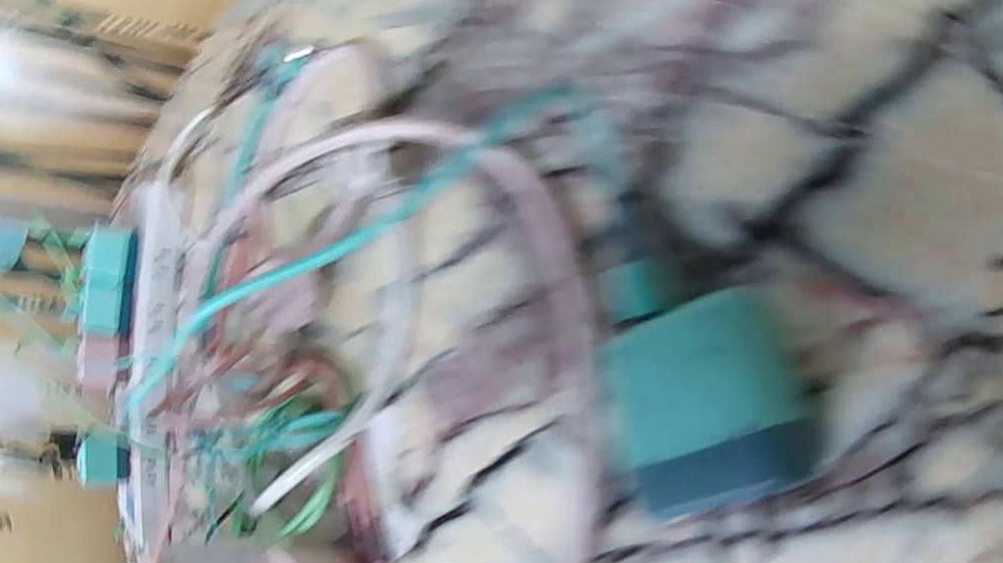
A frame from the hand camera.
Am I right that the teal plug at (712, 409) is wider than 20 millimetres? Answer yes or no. yes
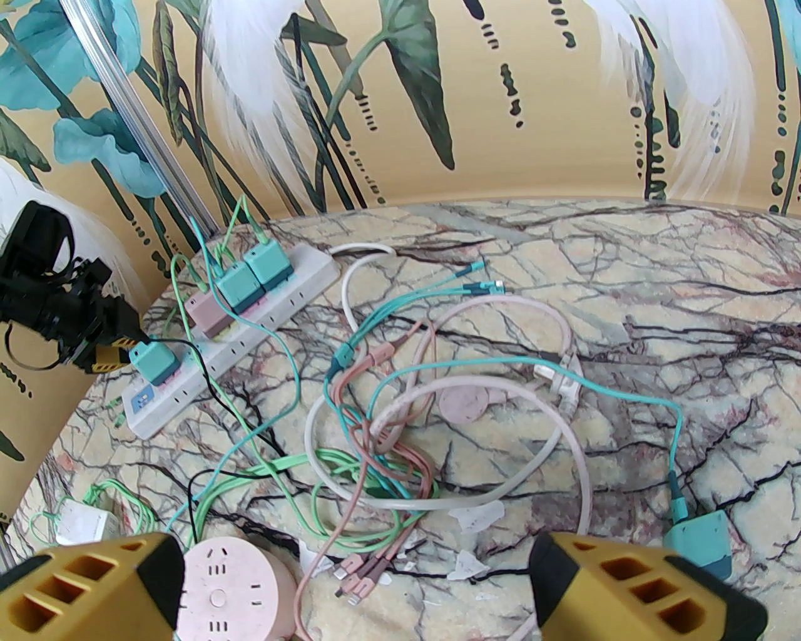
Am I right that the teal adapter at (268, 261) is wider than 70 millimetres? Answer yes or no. no
